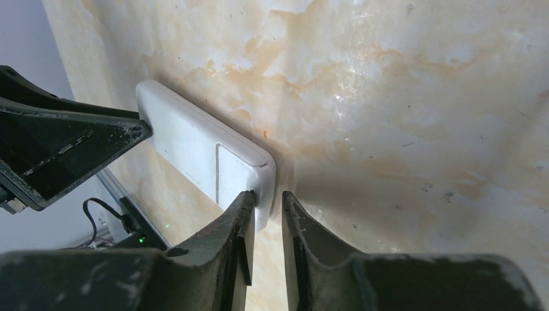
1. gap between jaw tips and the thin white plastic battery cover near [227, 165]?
~1.1 in
